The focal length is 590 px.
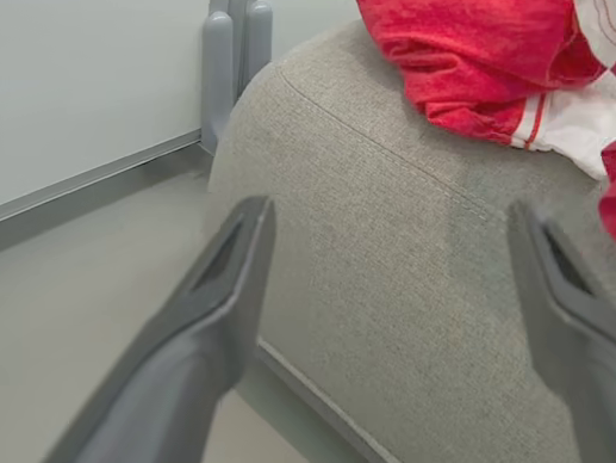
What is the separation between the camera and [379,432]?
444 mm

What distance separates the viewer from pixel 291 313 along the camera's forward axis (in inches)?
17.92

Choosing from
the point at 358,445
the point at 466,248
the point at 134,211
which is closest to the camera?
the point at 466,248

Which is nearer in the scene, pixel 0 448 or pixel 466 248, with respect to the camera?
pixel 466 248

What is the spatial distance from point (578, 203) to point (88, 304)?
0.518 m

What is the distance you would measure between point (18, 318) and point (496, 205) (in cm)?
51.1

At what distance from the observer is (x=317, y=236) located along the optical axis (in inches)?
15.81

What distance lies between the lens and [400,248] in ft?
1.184

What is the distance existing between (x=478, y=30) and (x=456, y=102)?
0.047 metres

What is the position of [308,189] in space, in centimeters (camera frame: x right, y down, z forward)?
(0.2, -3.0, 40.0)

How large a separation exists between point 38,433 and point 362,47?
1.438ft

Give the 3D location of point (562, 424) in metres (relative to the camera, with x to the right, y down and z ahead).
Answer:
(0.143, 0.108, 0.318)

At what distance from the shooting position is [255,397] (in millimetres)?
597

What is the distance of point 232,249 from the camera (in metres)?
0.093

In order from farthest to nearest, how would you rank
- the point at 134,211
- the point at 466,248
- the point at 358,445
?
the point at 134,211 → the point at 358,445 → the point at 466,248

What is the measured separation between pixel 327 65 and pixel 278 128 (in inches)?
2.42

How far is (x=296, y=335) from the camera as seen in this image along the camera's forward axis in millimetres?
464

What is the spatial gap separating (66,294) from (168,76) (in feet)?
0.886

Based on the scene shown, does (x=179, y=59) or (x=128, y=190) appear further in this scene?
(x=128, y=190)

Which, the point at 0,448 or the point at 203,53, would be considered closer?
the point at 0,448

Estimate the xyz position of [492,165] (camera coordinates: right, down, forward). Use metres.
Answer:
(0.116, -0.042, 0.349)

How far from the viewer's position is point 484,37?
342 millimetres

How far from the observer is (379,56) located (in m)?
0.418
